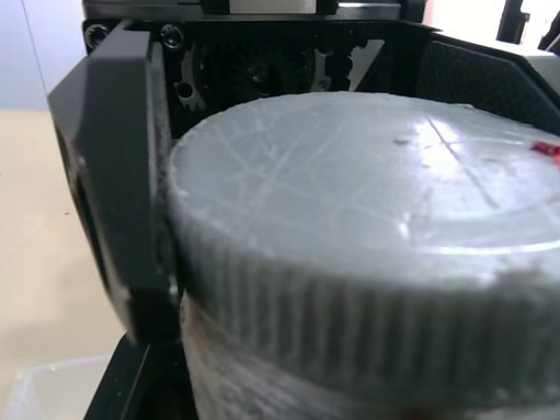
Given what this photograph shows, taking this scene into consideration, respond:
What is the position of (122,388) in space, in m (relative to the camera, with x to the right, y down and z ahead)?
(-0.023, 0.027, 0.065)

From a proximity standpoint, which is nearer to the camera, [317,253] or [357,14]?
[317,253]

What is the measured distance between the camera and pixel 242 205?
61 mm

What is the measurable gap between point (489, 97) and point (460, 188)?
0.093ft

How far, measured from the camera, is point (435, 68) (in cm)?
9.3

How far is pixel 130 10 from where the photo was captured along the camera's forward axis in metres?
0.09

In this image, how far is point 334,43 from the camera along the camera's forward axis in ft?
0.35

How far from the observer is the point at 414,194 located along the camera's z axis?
0.202 ft

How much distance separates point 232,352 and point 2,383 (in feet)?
0.94

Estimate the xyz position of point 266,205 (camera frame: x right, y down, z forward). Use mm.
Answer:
(-2, -1, 60)

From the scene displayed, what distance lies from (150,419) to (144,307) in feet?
0.08

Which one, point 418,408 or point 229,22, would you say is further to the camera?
point 229,22

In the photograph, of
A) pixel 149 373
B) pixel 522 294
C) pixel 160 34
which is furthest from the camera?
pixel 160 34

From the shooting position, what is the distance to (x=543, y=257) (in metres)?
0.05

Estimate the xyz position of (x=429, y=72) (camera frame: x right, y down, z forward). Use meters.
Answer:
(0.033, -0.031, 0.096)

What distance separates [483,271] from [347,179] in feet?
0.08

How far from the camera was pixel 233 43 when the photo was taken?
103mm

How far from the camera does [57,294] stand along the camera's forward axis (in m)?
0.35

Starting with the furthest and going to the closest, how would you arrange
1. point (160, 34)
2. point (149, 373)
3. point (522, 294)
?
1. point (160, 34)
2. point (149, 373)
3. point (522, 294)

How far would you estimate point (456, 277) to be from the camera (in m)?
0.05

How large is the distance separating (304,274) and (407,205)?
0.74 inches

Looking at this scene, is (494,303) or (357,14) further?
(357,14)
